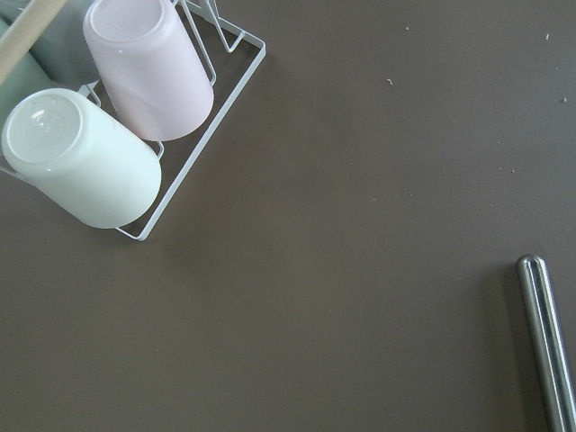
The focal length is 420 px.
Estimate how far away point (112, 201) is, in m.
0.281
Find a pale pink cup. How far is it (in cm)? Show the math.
Location: (153, 67)
Opposite edges: (105, 85), (192, 42)
Apparent span = √((192 − 105)² + (85 − 42)²) = 97 px
Physical span ≈ 6.4 cm
Depth = focal length × physical span / apparent span = 420 × 6.4 / 97 = 27.7 cm
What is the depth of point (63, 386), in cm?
36.5
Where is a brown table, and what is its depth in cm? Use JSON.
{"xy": [360, 226], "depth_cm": 39.5}
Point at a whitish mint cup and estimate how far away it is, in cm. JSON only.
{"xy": [81, 163], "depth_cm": 24.2}
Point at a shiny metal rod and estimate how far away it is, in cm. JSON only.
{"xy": [548, 341], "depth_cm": 36.0}
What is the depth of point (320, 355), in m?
0.372
